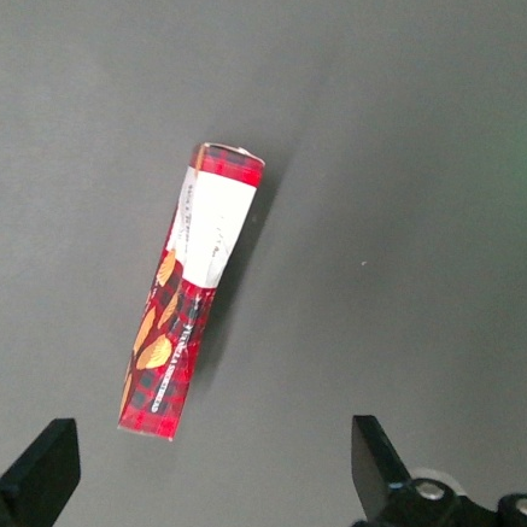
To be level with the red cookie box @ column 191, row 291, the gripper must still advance 15.7 cm.
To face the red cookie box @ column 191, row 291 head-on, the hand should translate 2.4 cm to the left and 1.3 cm up.
